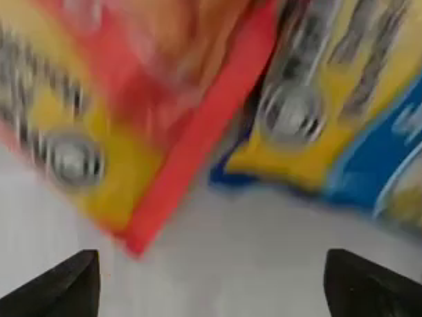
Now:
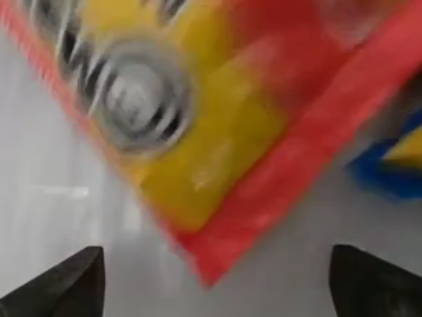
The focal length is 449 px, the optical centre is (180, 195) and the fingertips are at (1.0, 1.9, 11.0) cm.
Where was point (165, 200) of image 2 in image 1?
[101, 213]
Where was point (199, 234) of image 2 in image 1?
[126, 230]
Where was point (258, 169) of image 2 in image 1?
[153, 184]
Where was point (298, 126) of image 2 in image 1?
[171, 156]
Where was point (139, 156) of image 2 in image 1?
[79, 189]
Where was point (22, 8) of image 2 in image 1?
out of view
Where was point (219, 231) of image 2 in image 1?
[138, 225]
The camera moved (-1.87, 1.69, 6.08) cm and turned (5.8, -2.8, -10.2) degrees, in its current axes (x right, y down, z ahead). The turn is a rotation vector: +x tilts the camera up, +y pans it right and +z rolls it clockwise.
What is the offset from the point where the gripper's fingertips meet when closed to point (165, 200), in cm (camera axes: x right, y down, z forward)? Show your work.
Match in image 1: (101, 213)
Lens distortion: small
Without the rotation = (101, 213) rotated by (-5.8, 2.8, 10.2) degrees = (117, 246)
Disparity in x = 117 − 165 = -48 px
Pixels from centre = 117 − 180 = -63 px
Depth = (focal length × move right − pixels from centre × move ahead) ÷ disparity = (449 × (-1.87) − (-63) × 6.08) ÷ (-48) = (-839.63 − (-383.04)) ÷ (-48) = -456.59 ÷ (-48) = 9.5 cm
Right of the camera = (x − centre x) × depth ÷ focal length = (165 − 180) × 9.5 ÷ 449 = -0.3 cm
Down from the camera = (y − centre y) × depth ÷ focal length = (200 − 195) × 9.5 ÷ 449 = 0.1 cm
Offset = (right, down, depth) − fingertips = (-0.3, 0.1, 9.5) − (1.0, 1.9, 11.0) = (-1.3, -1.8, -1.5) cm
Between the fingers? no
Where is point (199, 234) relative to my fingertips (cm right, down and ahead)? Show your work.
Match in image 1: (126, 230)
Lens distortion: small
Without the rotation = (126, 230) rotated by (-5.8, 2.8, 10.2) degrees = (138, 267)
Disparity in x = 138 − 199 = -61 px
Pixels from centre = 138 − 180 = -42 px
Depth = (focal length × move right − pixels from centre × move ahead) ÷ disparity = (449 × (-1.87) − (-42) × 6.08) ÷ (-61) = (-839.63 − (-255.36)) ÷ (-61) = -584.27 ÷ (-61) = 9.6 cm
Right of the camera = (x − centre x) × depth ÷ focal length = (199 − 180) × 9.6 ÷ 449 = 0.4 cm
Down from the camera = (y − centre y) × depth ÷ focal length = (234 − 195) × 9.6 ÷ 449 = 0.8 cm
Offset = (right, down, depth) − fingertips = (0.4, 0.8, 9.6) − (1.0, 1.9, 11.0) = (-0.6, -1.1, -1.4) cm
Between the fingers? maybe
